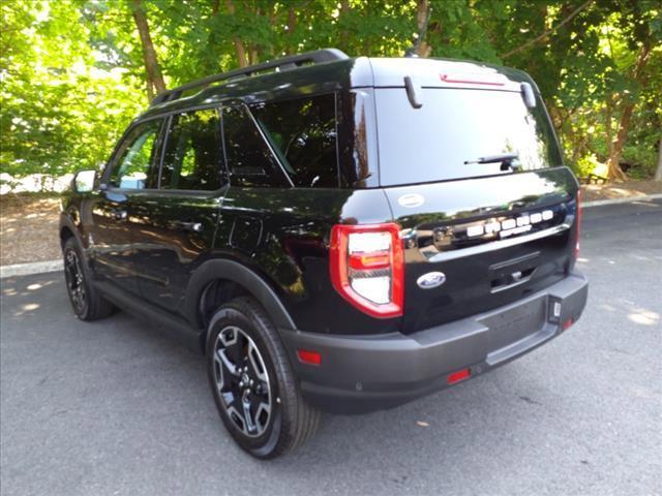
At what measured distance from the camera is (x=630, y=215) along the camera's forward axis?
9766 millimetres

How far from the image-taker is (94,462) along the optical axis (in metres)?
2.53

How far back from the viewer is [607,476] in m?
2.28

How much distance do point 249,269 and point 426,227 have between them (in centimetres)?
88

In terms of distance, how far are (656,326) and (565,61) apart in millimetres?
8370

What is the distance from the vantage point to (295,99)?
2.29m

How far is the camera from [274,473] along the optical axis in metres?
2.42

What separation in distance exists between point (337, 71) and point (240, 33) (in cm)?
584

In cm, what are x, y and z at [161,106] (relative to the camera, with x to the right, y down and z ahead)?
(-116, -97, 335)

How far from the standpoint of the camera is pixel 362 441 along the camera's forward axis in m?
2.66

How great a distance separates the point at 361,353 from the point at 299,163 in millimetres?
905

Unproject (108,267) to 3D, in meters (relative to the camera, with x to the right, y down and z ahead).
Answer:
(-1.76, 0.15, 3.86)

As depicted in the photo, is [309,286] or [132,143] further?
[132,143]

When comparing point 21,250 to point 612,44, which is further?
point 612,44

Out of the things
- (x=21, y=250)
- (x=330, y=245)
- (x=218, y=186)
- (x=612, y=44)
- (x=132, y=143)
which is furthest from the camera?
(x=612, y=44)

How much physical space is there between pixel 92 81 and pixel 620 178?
16.5 m

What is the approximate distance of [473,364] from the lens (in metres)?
2.19

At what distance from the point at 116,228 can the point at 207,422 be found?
1624mm

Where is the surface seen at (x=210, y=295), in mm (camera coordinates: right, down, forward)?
(-694, 271, 2816)

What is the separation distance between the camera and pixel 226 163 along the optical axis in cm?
266

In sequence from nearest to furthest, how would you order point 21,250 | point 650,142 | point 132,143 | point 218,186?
1. point 218,186
2. point 132,143
3. point 21,250
4. point 650,142

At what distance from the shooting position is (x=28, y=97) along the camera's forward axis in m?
10.4

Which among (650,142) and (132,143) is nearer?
(132,143)
